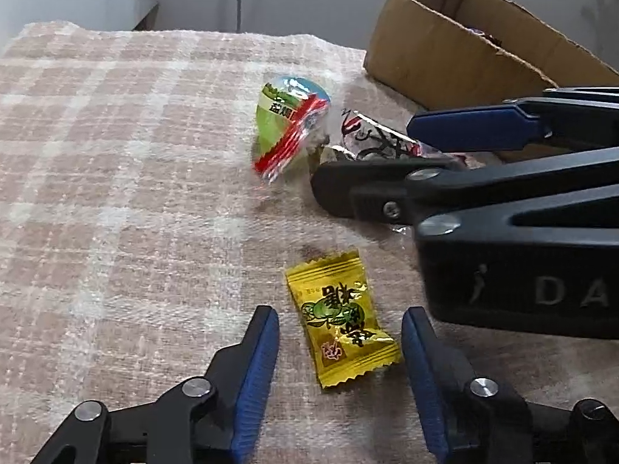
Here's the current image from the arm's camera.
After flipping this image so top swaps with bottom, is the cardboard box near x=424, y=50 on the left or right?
right
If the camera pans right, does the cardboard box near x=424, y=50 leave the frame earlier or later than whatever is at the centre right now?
later
